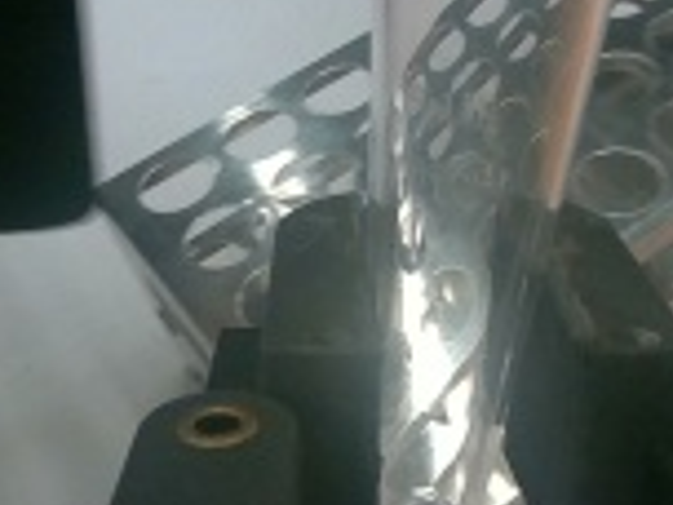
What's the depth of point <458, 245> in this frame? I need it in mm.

79

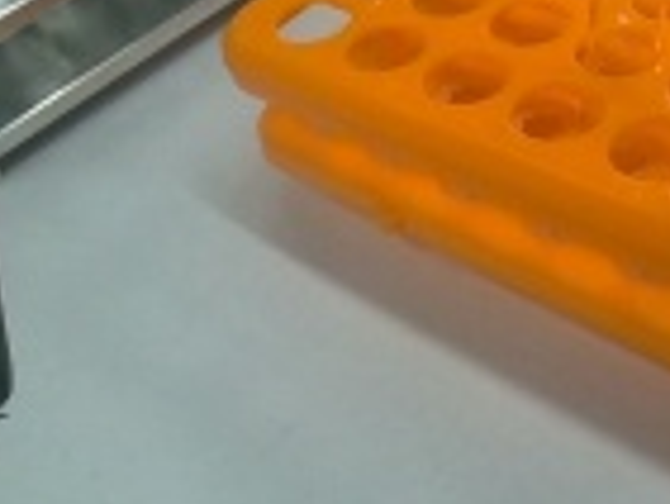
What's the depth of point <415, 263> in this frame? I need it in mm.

243

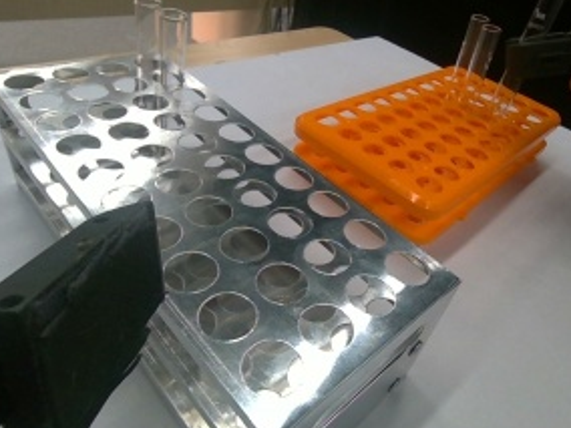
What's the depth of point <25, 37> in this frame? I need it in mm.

1572

